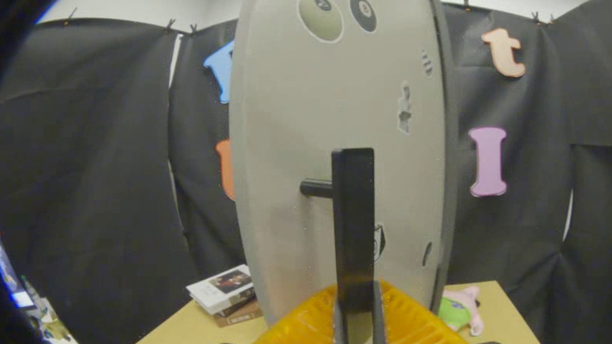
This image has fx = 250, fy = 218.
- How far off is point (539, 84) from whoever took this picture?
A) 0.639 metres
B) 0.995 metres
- A
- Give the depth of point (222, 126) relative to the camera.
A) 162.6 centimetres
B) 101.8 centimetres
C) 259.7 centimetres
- B
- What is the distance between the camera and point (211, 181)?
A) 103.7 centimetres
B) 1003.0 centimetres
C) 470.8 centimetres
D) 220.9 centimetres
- A
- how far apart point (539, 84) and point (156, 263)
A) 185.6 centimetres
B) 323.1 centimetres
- A
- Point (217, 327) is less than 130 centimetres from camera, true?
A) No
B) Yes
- B
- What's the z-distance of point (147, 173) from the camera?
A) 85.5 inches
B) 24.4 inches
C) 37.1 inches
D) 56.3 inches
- C
